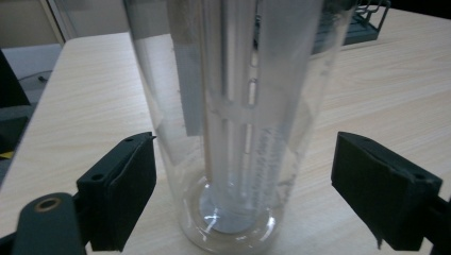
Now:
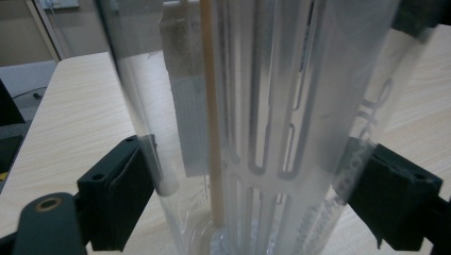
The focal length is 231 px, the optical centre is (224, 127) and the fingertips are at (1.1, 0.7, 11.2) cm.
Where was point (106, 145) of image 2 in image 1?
[112, 115]
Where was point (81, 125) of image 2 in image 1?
[87, 98]
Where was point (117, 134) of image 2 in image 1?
[121, 106]
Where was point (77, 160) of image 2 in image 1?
[84, 127]
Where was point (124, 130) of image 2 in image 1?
[128, 103]
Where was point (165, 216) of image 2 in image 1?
[166, 174]
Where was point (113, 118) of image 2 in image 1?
[117, 93]
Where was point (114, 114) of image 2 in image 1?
[118, 89]
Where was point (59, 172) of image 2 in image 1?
[67, 136]
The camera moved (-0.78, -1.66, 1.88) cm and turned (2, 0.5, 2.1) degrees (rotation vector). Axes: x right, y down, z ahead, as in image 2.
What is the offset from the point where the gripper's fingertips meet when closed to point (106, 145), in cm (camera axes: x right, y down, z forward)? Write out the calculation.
Same point in image 1: (112, 115)
Lens distortion: small
Without the rotation = (112, 115) rotated by (-2, -0.5, -2.1) degrees = (109, 127)
Disparity in y = 127 − 145 = -18 px
Pixels from centre = 127 − 127 = 0 px
Depth = (focal length × move down − pixels from centre × move ahead) ÷ disparity = (231 × (-1.66) − 0 × 1.88) ÷ (-18) = (-383.46 − 0) ÷ (-18) = -383.46 ÷ (-18) = 21.3 cm
Right of the camera = (x − centre x) × depth ÷ focal length = (106 − 224) × 21.3 ÷ 231 = -10.9 cm
Down from the camera = (y − centre y) × depth ÷ focal length = (145 − 127) × 21.3 ÷ 231 = 1.7 cm
Offset = (right, down, depth) − fingertips = (-10.9, 1.7, 21.3) − (1.1, 0.7, 11.2) = (-12.0, 1.0, 10.1) cm
Would the fingertips close on that exact spot? no
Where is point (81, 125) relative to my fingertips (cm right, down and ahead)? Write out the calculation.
Same point in image 1: (87, 98)
Lens distortion: small
Without the rotation = (87, 98) rotated by (-2, -0.5, -2.1) degrees = (84, 111)
Disparity in y = 111 − 125 = -14 px
Pixels from centre = 111 − 127 = -16 px
Depth = (focal length × move down − pixels from centre × move ahead) ÷ disparity = (231 × (-1.66) − (-16) × 1.88) ÷ (-14) = (-383.46 − (-30.08)) ÷ (-14) = -353.38 ÷ (-14) = 25.2 cm
Right of the camera ≈ -15.8 cm
Down from the camera ≈ -0.1 cm
Offset = (right, down, depth) − fingertips = (-15.8, -0.1, 25.2) − (1.1, 0.7, 11.2) = (-16.9, -0.8, 14.0) cm
Would the fingertips close on that exact spot? no
